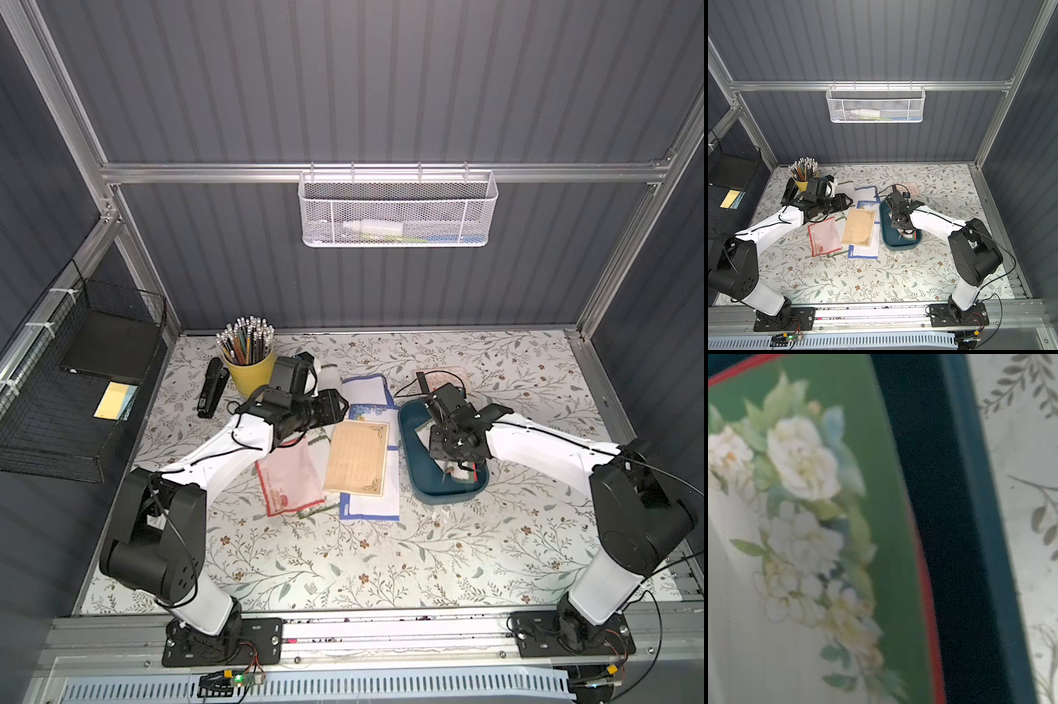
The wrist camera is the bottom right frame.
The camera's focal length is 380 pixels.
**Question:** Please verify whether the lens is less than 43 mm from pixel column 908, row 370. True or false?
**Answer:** false

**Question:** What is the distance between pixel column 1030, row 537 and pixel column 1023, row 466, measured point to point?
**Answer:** 25 mm

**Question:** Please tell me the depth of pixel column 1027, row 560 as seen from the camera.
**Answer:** 174 mm

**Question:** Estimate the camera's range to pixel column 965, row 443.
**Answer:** 93 mm

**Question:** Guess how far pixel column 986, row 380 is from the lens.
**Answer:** 173 mm

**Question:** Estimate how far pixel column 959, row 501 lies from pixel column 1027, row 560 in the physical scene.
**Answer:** 87 mm

